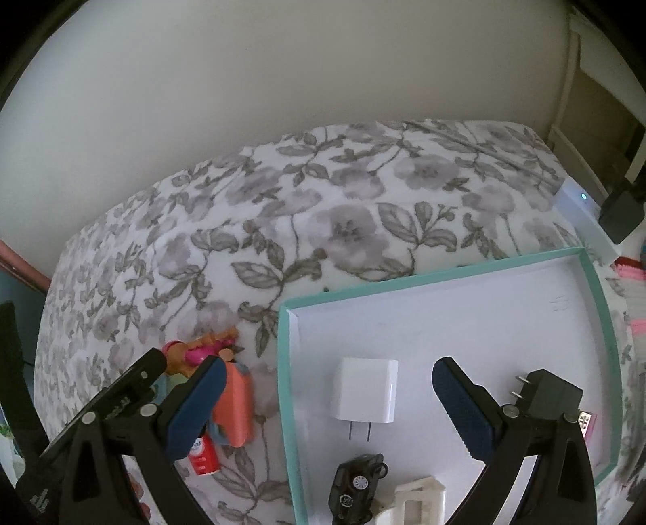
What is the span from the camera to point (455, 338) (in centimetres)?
16.8

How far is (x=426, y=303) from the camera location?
0.601 feet

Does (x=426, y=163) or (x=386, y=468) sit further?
(x=426, y=163)

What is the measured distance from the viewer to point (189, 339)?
0.22 meters

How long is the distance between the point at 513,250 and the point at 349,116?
12.08 inches

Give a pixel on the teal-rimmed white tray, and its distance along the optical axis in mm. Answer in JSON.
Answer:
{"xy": [285, 379], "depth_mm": 160}

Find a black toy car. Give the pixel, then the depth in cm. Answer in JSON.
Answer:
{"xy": [357, 485], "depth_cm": 11.4}

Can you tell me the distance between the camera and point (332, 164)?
0.27 metres

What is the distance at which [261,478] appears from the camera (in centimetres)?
15.4

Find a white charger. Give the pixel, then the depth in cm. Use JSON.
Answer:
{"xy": [365, 389], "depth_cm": 14.5}

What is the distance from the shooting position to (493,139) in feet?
0.82

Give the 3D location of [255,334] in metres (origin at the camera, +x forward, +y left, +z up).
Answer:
(0.208, 0.063, -0.043)

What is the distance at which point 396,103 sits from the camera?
0.30m

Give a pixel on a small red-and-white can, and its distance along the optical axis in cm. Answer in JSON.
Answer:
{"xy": [204, 458], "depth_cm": 15.3}

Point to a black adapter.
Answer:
(551, 394)

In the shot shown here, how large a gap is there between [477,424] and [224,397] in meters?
0.17

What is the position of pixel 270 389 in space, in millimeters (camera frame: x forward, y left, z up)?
(186, 46, -85)

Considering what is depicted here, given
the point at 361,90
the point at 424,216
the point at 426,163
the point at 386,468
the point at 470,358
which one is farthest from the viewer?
the point at 361,90

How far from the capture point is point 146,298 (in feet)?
0.83

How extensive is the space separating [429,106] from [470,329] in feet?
1.15

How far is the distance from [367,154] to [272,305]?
21.0cm

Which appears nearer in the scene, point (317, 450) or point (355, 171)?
point (317, 450)
